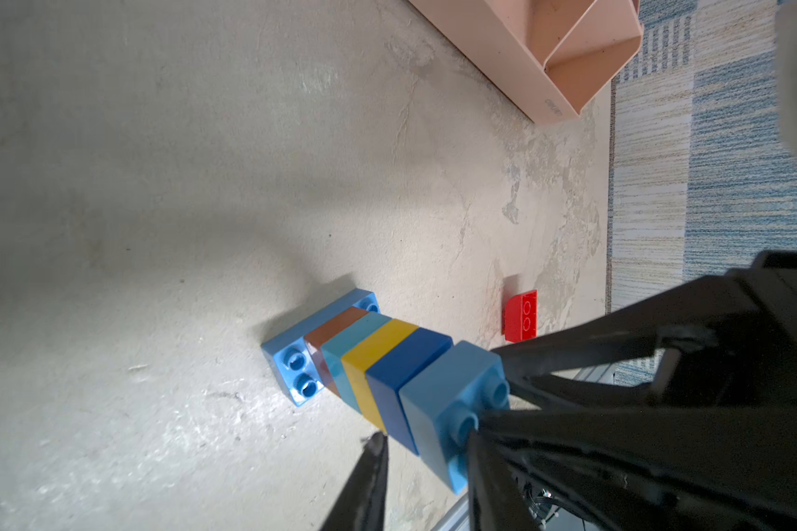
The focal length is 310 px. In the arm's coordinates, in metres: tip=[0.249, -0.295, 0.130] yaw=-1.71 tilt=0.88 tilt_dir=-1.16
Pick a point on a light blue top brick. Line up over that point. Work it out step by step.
Light blue top brick: pixel (445, 401)
Going straight down, the gripper lands at: (433, 447)
Offset right in the image ≈ 0.002 m
Offset up in the image ≈ 0.013 m
Image right, in the arm's axes = (cos(yaw), sin(yaw)) = (cos(-1.71), sin(-1.71)) = (-0.139, -0.990)
Image up, in the arm's axes = (-sin(yaw), cos(yaw)) = (0.990, -0.139)
Move = offset right × image right + offset up × image up = 0.002 × (-0.139, -0.990) + 0.013 × (0.990, -0.139) = (0.013, -0.004) m
Goal = tip + move = (0.249, -0.295) + (0.013, -0.004) = (0.262, -0.299) m
Length of the move = √(0.013² + (-0.004)²) = 0.014 m
Lined up to begin with (within 0.02 m)? 0.014 < 0.02, so yes
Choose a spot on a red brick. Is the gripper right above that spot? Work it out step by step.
Red brick: pixel (520, 316)
Going straight down, the gripper lands at: (433, 447)
Offset right in the image ≈ 0.215 m
Offset up in the image ≈ -0.004 m
Image right, in the arm's axes = (cos(yaw), sin(yaw)) = (cos(-1.71), sin(-1.71)) = (-0.139, -0.990)
Image up, in the arm's axes = (-sin(yaw), cos(yaw)) = (0.990, -0.139)
Move = offset right × image right + offset up × image up = 0.215 × (-0.139, -0.990) + (-0.004) × (0.990, -0.139) = (-0.034, -0.212) m
Goal = tip + move = (0.249, -0.295) + (-0.034, -0.212) = (0.215, -0.507) m
Length of the move = √((-0.034)² + (-0.212)²) = 0.215 m
Lined up (within 0.02 m)? 0.215 ≥ 0.02, so no
